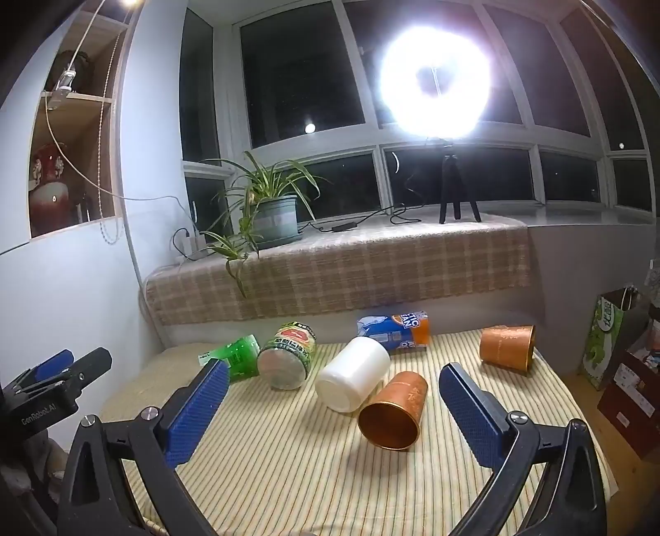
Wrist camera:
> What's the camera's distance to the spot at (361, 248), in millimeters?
It's roughly 452 mm from the lens.
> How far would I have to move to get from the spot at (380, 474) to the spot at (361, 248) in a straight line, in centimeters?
Around 35.8 cm.
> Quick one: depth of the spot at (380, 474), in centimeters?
About 21.3 cm from the camera.
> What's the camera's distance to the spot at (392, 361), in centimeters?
It's roughly 40.9 cm from the lens.
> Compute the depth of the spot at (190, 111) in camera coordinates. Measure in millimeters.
Looks like 937 mm.
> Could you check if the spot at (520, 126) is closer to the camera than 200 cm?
Yes
